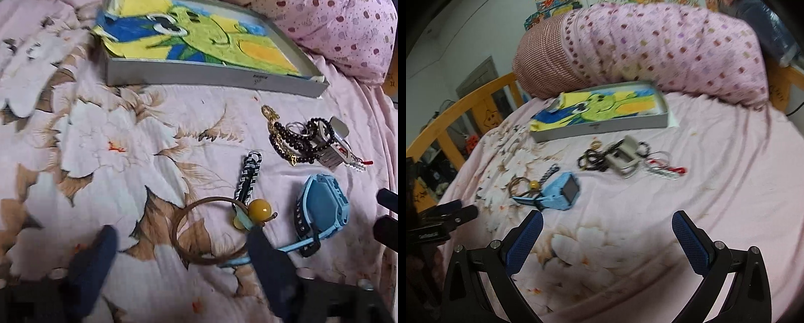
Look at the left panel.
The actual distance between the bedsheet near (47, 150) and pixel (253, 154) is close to 17 centimeters.
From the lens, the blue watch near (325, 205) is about 17 centimeters away.
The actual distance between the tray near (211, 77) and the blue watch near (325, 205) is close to 18 centimeters.
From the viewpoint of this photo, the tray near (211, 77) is 24 centimeters away.
